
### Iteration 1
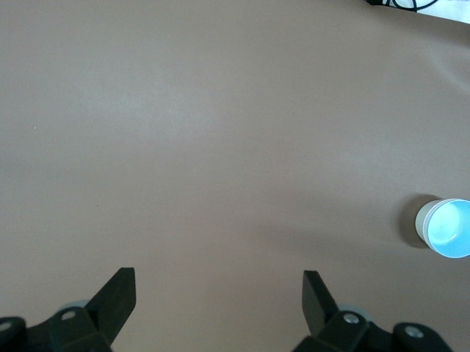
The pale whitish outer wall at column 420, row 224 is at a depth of 583mm.

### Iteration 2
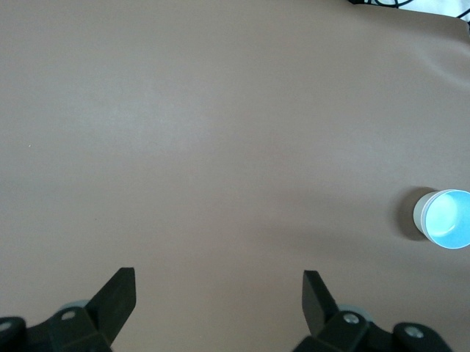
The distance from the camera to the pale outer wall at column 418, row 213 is 588mm.
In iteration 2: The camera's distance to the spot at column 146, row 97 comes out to 588mm.
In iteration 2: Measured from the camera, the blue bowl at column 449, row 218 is 591mm away.
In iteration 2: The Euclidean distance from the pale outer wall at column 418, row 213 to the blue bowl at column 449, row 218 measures 69mm.
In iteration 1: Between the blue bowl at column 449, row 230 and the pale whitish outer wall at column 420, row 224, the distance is 67mm.
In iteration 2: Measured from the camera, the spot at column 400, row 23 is 581mm away.
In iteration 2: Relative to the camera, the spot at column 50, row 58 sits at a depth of 581mm.
